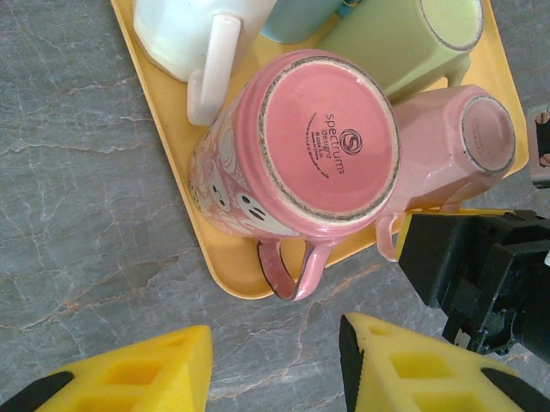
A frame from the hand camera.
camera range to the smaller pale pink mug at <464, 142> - 17.8 cm.
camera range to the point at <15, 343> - 19.5 cm.
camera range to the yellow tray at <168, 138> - 23.3 cm.
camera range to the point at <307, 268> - 18.1 cm.
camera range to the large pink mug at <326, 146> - 15.0 cm.
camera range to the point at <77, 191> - 21.2 cm.
